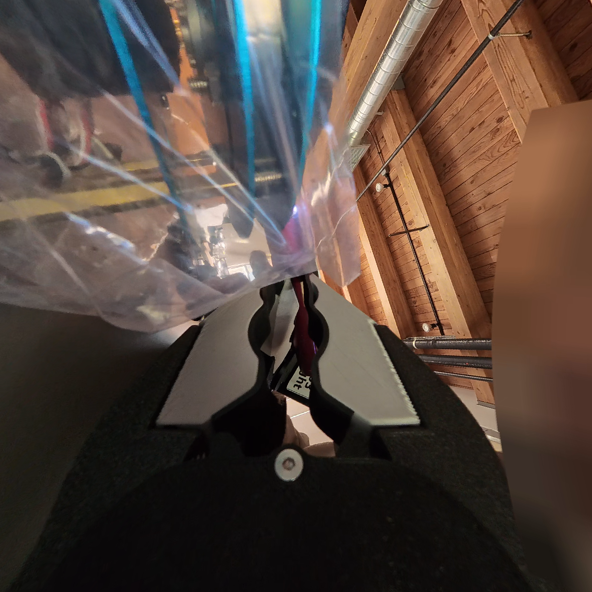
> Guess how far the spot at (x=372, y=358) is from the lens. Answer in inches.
Looks like 3.2 inches.
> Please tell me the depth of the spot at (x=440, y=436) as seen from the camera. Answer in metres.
Close to 0.061 metres.
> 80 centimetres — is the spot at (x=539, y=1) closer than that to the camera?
No
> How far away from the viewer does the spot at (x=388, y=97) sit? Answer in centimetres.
Maybe 313.7 centimetres.
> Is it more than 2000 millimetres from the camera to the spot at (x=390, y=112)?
Yes
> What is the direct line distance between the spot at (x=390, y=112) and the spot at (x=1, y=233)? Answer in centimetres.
Roughly 393.2 centimetres in a straight line.
